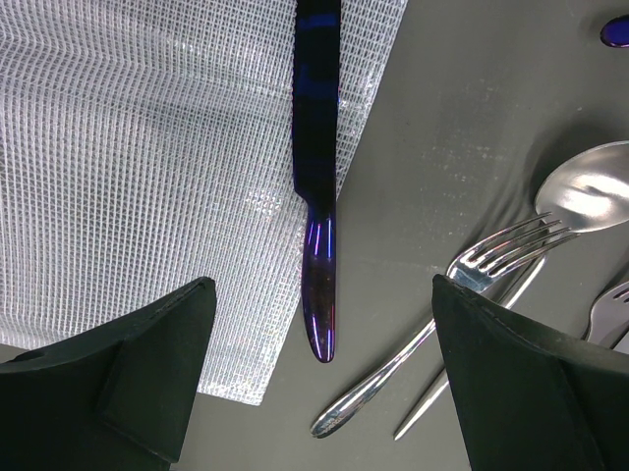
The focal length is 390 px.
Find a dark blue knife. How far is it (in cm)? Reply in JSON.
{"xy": [317, 20], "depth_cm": 14.5}
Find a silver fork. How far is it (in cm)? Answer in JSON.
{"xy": [496, 255], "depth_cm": 19.2}
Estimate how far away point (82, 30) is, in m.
0.149
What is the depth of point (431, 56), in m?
0.154
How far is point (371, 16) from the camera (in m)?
0.147
